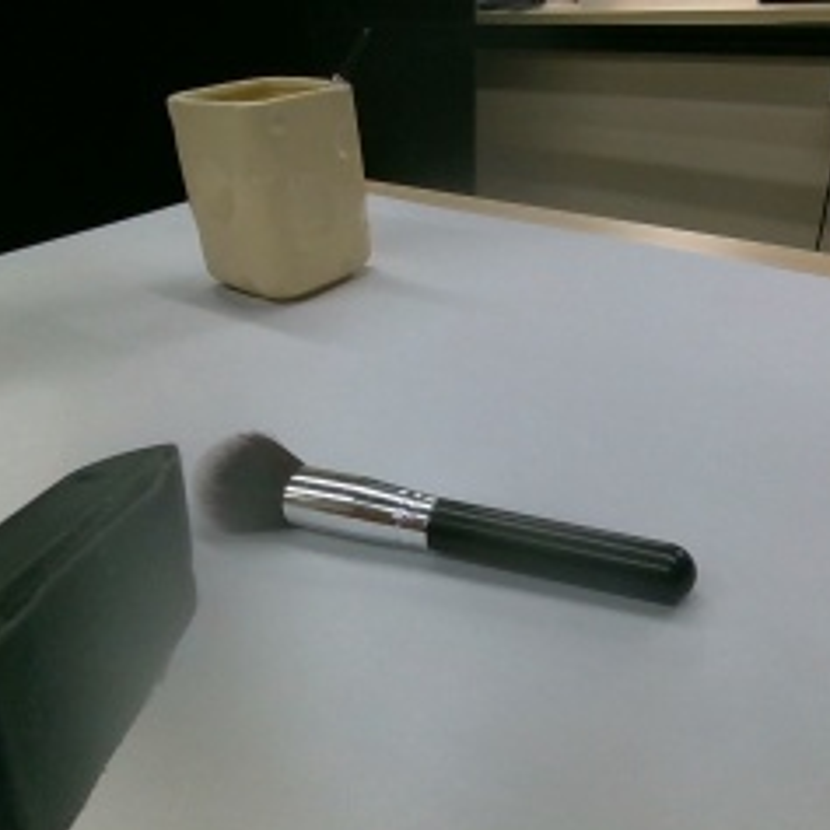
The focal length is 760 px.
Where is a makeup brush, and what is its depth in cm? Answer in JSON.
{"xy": [264, 492], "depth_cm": 24.9}
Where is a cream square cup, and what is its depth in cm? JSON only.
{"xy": [264, 131], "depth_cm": 38.5}
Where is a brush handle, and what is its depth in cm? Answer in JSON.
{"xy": [621, 565], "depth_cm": 21.8}
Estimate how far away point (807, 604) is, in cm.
21.7
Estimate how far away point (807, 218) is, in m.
1.432
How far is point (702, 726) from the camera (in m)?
0.184
